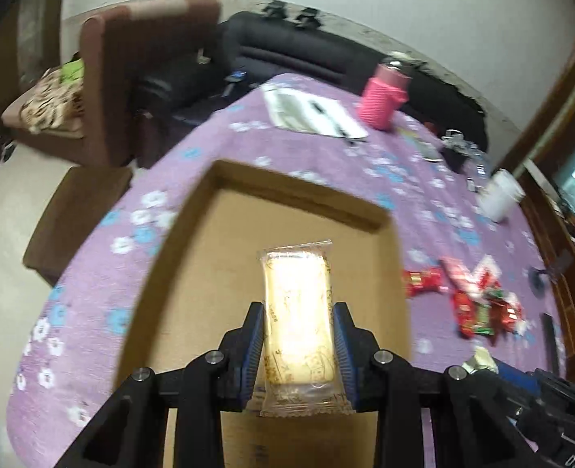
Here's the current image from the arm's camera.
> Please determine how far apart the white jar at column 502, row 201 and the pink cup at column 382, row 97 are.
~346 millimeters
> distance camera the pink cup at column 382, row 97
~429 millimeters
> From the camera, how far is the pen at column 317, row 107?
~459 millimeters
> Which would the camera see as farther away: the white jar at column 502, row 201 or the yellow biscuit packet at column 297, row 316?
The white jar
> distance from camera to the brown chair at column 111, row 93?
~800 millimeters
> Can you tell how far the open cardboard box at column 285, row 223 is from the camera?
~259 millimeters
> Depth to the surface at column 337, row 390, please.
~92 millimeters
